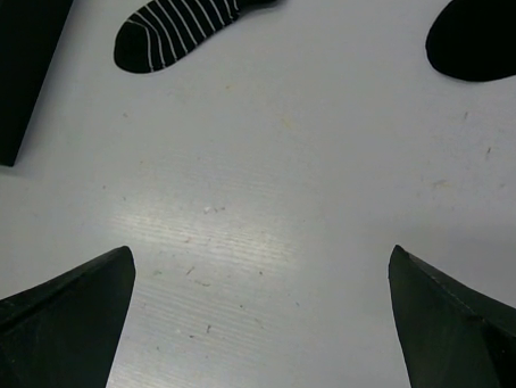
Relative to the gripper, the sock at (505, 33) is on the right.
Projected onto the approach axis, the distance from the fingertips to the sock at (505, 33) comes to 28 cm.
